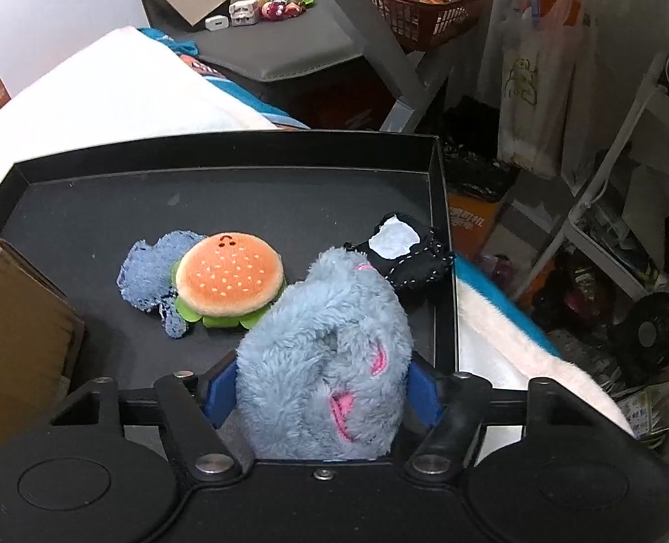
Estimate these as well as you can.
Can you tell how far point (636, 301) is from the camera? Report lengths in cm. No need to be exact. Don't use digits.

thirty-eight centimetres

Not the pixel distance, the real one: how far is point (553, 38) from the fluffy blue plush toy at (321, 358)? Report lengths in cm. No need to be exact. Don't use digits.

forty-five centimetres

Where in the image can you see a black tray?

(225, 147)

